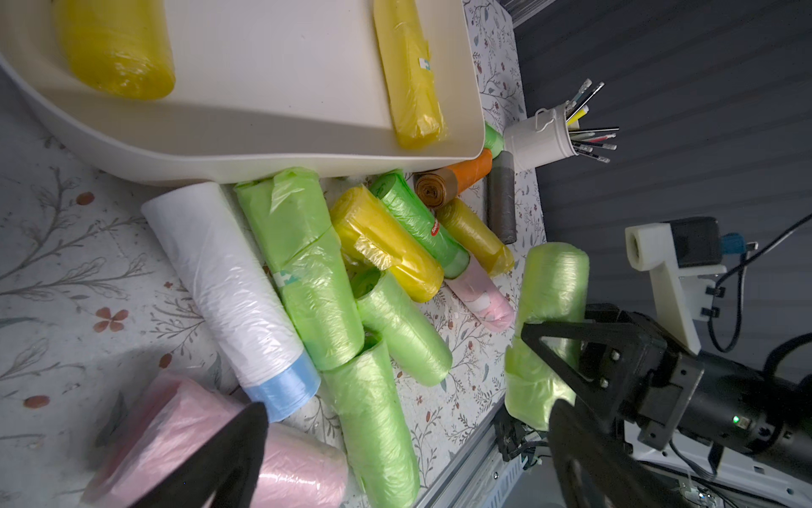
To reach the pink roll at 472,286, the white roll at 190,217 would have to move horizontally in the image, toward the right.
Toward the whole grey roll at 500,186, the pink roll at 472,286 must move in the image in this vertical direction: up.
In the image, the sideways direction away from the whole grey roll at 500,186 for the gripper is left.
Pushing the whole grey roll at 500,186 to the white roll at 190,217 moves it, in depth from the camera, closer
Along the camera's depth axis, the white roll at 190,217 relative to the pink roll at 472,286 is closer.
